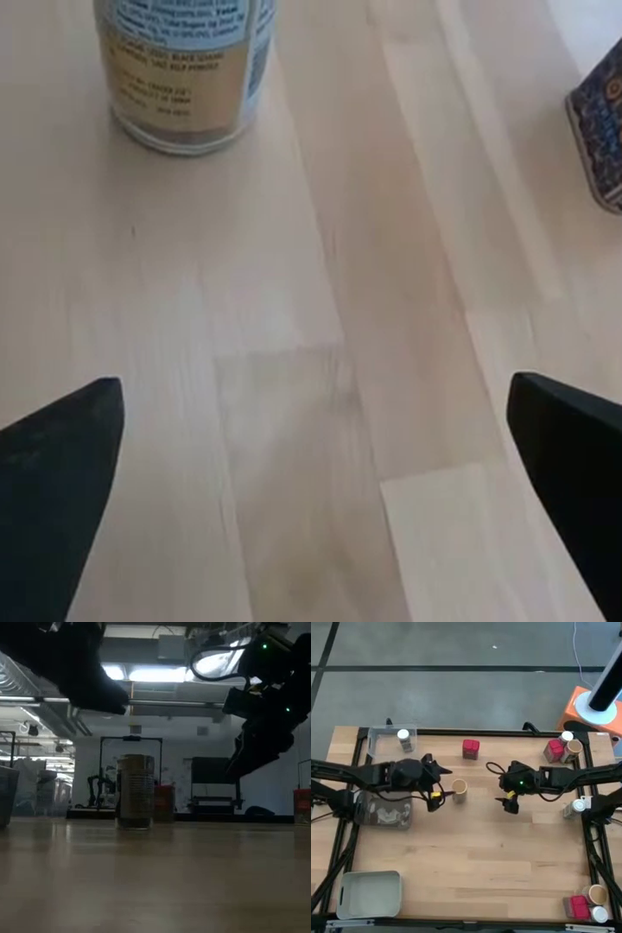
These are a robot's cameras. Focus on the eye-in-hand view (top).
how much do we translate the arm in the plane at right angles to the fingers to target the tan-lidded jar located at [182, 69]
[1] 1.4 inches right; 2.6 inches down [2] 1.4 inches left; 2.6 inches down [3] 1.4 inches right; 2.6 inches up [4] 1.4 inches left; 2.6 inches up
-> 4
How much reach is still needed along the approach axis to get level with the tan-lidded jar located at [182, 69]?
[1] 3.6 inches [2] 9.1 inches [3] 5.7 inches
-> 1
